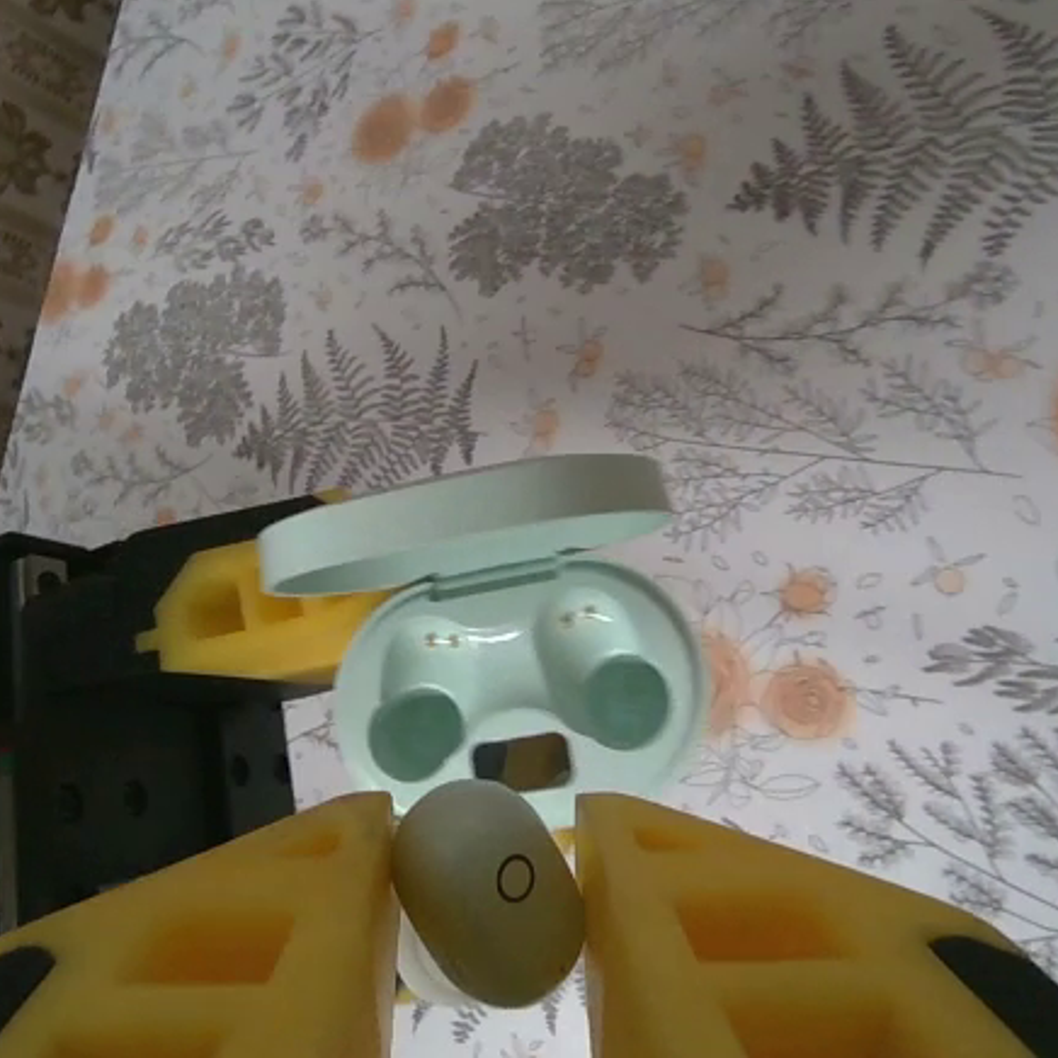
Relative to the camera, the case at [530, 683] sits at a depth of 146 millimeters.
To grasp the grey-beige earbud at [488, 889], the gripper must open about 14 millimeters.
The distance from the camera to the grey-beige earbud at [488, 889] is 83 millimeters.
